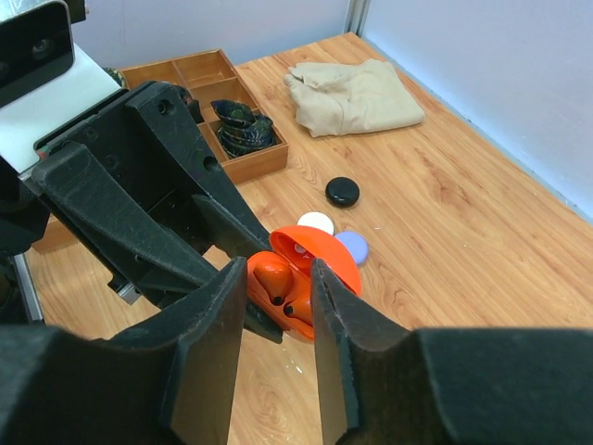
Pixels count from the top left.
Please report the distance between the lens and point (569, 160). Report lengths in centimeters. I'd say 56.2 centimeters.
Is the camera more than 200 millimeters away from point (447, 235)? Yes
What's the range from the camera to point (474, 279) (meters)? Close to 0.473 meters.
